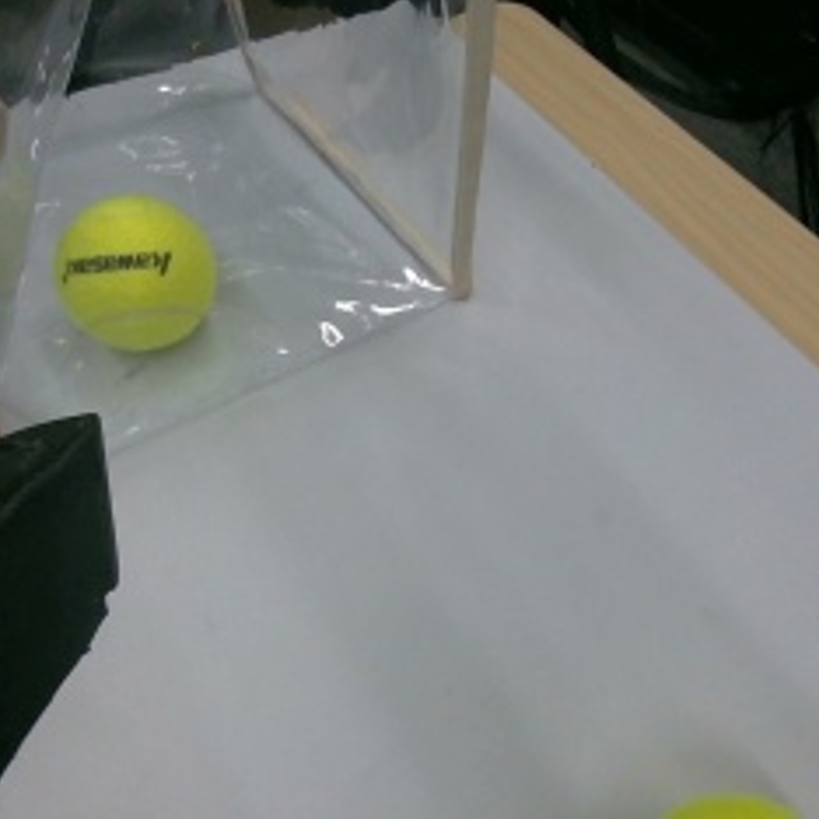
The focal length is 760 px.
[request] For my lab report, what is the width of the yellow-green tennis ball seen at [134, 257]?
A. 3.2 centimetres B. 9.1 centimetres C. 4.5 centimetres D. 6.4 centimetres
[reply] D. 6.4 centimetres
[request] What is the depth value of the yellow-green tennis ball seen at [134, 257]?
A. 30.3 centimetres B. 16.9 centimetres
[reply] A. 30.3 centimetres
